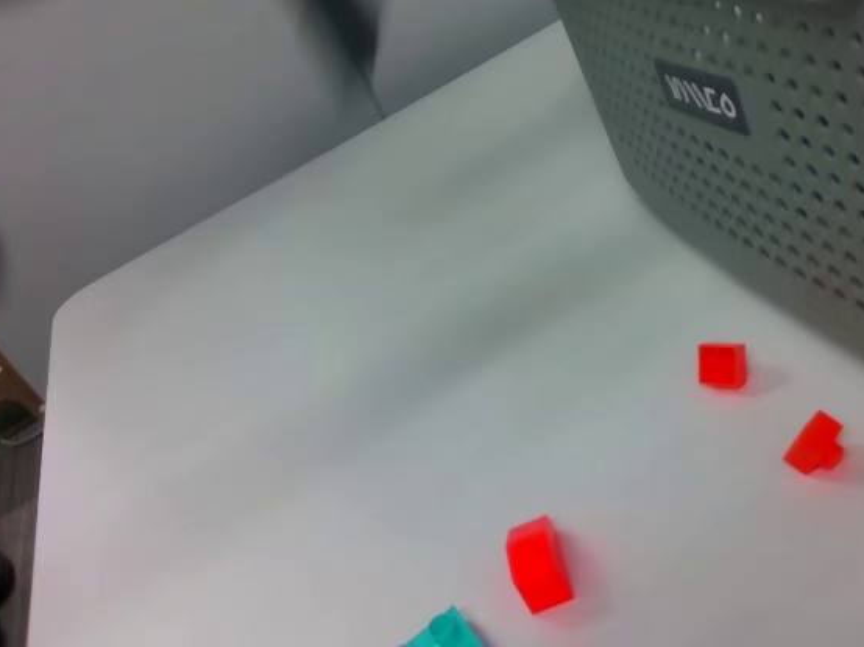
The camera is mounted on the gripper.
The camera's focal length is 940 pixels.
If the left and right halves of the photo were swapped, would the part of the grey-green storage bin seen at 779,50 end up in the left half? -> Yes.
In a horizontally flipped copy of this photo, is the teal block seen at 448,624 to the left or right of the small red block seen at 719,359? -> Right.
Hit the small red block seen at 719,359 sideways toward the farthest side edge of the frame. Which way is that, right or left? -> Left.
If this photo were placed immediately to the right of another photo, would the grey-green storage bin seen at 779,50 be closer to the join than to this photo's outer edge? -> No.
